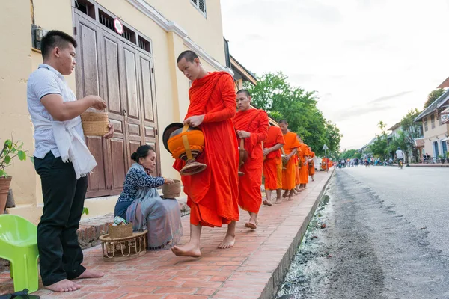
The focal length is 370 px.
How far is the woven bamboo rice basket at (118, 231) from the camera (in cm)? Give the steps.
Endpoints: (107, 231), (132, 230)
True span ≈ 22.6 cm
Apparent span = √((132 - 107)² + (231 - 230)²) = 25 px
Depth = focal length · true span / apparent span = 370 · 22.6 / 25 = 334.5 cm
